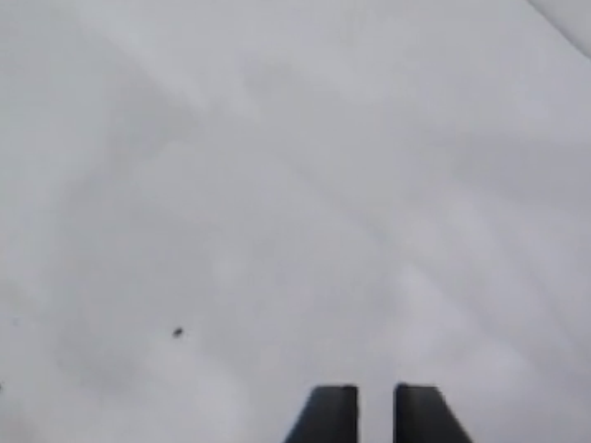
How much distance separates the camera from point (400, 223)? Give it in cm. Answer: ~38.8 cm
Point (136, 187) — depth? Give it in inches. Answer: ~12.9 in
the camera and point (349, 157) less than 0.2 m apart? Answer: No
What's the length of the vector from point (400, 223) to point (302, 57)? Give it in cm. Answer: ~11.0 cm
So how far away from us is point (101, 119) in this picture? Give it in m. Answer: ~0.342 m
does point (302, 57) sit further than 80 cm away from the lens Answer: No
